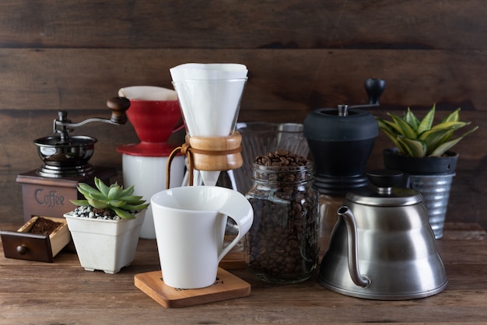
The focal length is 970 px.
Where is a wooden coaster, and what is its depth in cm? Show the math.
Location: (191, 295)
Opposite edges: (135, 286), (249, 289)
Size in the image = √((249 - 135)² + (289 - 286)²) = 114 px
Physical size ≈ 12.3 cm
Depth = focal length × physical size / size in the image = 970 × 12.3 / 114 = 104.7 cm
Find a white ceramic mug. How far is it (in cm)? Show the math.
Location: (196, 232)
Opposite edges: (169, 285), (218, 186)
Size in the image = √((218 - 169)² + (285 - 186)²) = 110 px
Physical size ≈ 11.9 cm
Depth = focal length × physical size / size in the image = 970 × 11.9 / 110 = 104.9 cm
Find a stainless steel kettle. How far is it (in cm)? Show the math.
Location: (383, 244)
Opposite edges: (376, 171), (388, 298)
Size in the image = √((388 - 376)² + (298 - 171)²) = 128 px
Physical size ≈ 13.9 cm
Depth = focal length × physical size / size in the image = 970 × 13.9 / 128 = 105.3 cm
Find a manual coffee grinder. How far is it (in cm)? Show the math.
Location: (341, 152)
Opposite edges: (320, 254), (366, 80)
Size in the image = √((366 - 320)² + (254 - 80)²) = 180 px
Physical size ≈ 22.0 cm
Depth = focal length × physical size / size in the image = 970 × 22.0 / 180 = 118.6 cm
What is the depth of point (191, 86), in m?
1.119
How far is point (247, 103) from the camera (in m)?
1.328
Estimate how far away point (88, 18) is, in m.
1.298
